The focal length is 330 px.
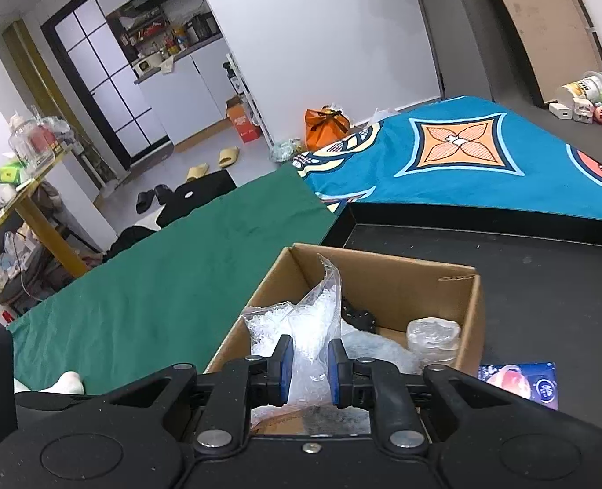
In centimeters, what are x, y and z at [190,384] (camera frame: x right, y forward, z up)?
(-3.0, 8.0, -3.8)

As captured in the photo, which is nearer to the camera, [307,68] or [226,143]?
[307,68]

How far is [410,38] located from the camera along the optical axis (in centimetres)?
130.2

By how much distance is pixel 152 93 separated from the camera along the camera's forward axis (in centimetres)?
224.5

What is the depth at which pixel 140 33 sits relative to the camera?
218.8cm

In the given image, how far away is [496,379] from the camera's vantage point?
19.4cm

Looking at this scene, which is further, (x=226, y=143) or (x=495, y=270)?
(x=226, y=143)

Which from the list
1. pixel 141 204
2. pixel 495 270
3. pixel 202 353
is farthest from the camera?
pixel 141 204

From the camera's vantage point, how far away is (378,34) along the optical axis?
127.8cm

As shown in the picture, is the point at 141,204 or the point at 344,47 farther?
the point at 141,204

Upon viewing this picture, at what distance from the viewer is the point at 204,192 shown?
1229 mm

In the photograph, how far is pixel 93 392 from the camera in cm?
38.1

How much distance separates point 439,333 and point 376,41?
150.9cm

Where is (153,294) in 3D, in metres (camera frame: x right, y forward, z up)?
(-0.242, 0.494, -0.079)

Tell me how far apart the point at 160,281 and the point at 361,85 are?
1.329 m

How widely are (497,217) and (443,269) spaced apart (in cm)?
15.8

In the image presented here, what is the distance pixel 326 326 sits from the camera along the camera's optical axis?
13.4 cm

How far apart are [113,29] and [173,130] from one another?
1259mm

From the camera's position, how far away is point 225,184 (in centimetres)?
126.4

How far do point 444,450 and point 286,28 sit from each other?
153.4 centimetres

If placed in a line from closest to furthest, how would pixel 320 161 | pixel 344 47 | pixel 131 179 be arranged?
1. pixel 320 161
2. pixel 344 47
3. pixel 131 179

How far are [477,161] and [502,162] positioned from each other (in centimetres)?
3.9

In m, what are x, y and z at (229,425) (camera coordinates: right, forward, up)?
(-0.015, 0.059, -0.037)
